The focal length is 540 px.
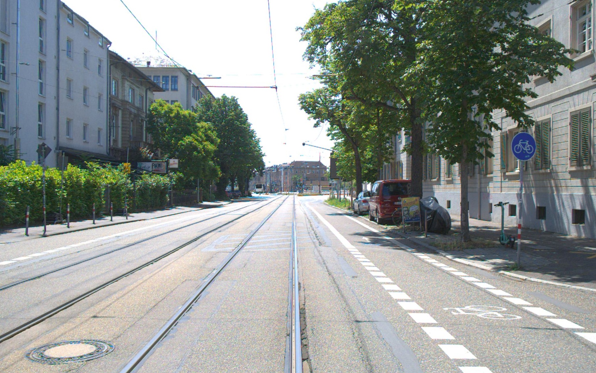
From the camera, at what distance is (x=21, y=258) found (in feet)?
39.5

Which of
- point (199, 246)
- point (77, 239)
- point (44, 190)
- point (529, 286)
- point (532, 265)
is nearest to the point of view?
point (529, 286)

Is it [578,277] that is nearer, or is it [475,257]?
[578,277]

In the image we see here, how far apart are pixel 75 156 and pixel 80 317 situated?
3610cm

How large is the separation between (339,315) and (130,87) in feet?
172

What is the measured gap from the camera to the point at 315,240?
55.1 feet

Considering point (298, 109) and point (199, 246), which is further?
point (298, 109)

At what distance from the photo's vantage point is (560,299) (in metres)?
8.24

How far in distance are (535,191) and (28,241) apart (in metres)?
17.5

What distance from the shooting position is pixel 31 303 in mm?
7186

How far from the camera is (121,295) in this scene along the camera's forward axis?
306 inches

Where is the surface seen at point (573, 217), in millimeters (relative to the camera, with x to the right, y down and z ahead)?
(8903, 950, 17220)

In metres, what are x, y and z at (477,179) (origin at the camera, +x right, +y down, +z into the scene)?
(9.06, -0.33, 27.09)

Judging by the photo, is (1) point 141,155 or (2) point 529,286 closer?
(2) point 529,286

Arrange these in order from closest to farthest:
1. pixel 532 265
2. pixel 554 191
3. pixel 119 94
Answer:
1. pixel 532 265
2. pixel 554 191
3. pixel 119 94

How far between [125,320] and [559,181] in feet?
53.3

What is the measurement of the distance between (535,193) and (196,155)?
37.9 meters

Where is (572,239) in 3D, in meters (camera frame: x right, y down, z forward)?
(8.34, 1.54, 16.23)

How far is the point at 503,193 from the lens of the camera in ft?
75.3

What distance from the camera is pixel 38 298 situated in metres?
7.43

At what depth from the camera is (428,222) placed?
19579 millimetres

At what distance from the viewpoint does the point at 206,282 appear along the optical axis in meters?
9.02

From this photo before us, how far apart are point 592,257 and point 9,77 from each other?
3174cm
